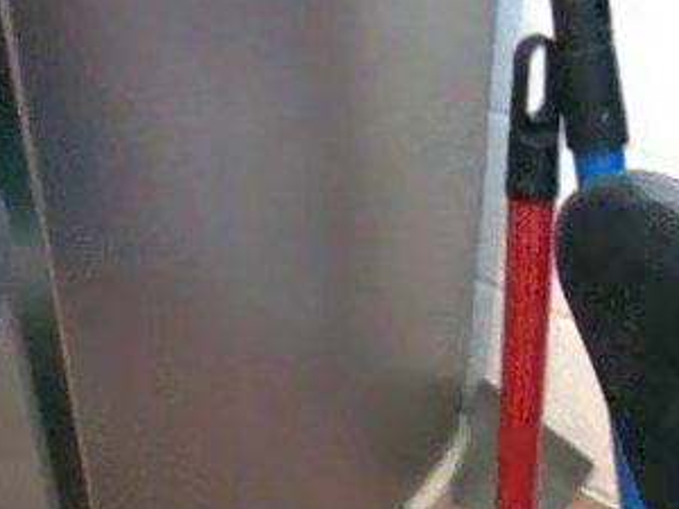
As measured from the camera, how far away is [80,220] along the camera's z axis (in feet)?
1.86

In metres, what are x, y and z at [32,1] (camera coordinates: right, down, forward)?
(-0.169, -0.140, 0.481)

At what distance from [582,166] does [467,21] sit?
1.776ft

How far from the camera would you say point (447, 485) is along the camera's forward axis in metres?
1.22

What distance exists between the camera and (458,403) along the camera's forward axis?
121.7cm

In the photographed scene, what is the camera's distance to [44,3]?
488 mm

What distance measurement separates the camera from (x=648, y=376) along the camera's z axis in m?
0.09

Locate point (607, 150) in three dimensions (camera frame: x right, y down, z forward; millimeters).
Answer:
(110, -44, 398)

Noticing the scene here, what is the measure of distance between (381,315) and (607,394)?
856 mm

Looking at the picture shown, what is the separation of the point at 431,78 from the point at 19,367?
47.3 centimetres

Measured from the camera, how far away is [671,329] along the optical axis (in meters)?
0.09

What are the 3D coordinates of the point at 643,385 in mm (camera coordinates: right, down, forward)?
(28, 12, 91)

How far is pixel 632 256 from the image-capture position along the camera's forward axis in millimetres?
94

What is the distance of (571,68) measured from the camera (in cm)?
38.8

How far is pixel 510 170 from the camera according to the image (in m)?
0.43
